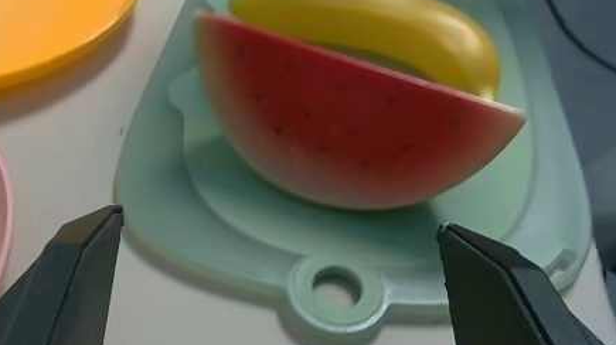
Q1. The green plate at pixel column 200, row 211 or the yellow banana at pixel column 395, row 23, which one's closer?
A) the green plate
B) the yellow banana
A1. A) the green plate

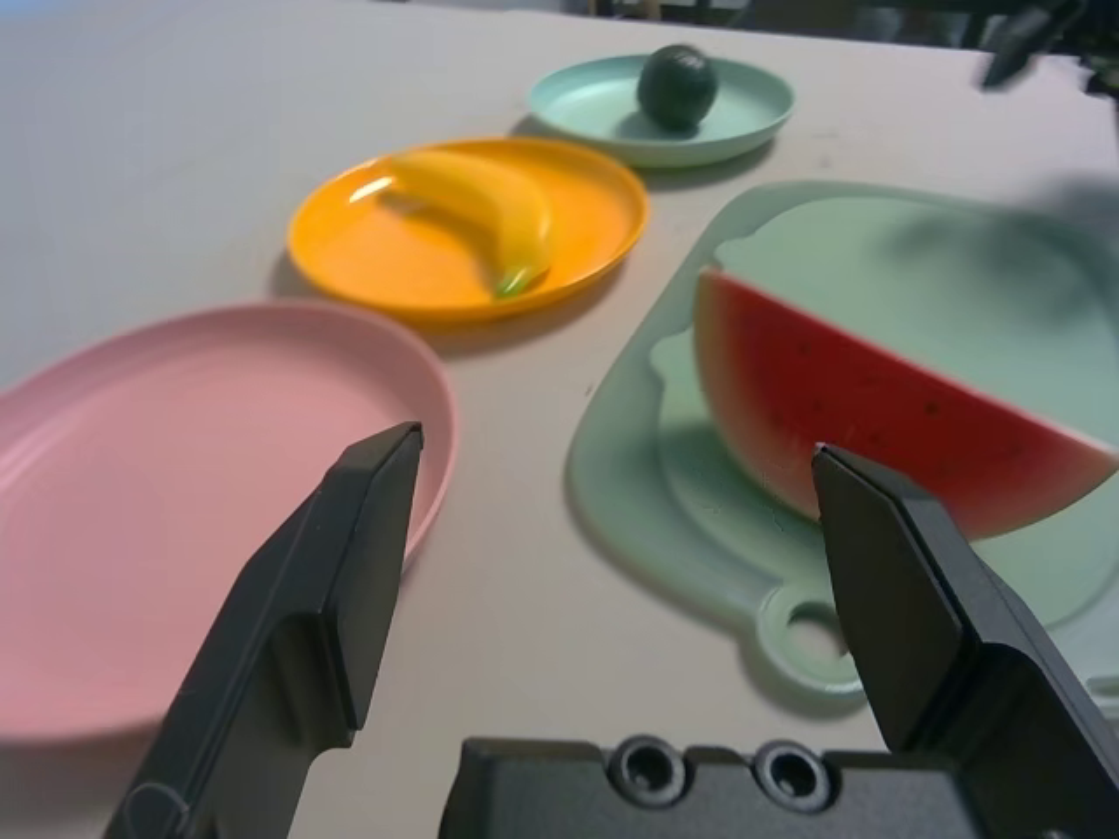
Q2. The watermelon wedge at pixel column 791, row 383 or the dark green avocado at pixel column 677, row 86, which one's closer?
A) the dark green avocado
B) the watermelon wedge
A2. B) the watermelon wedge

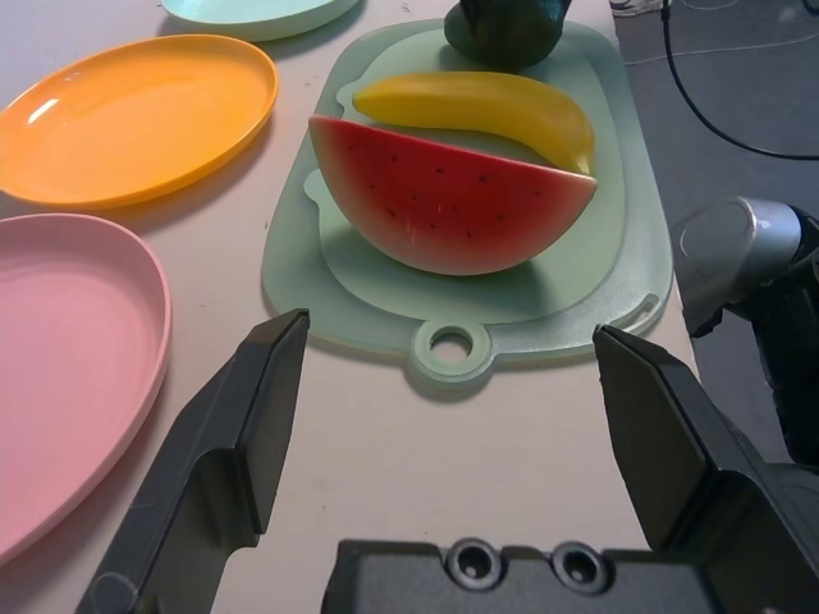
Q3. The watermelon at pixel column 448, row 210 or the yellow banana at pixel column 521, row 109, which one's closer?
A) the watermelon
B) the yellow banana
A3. A) the watermelon

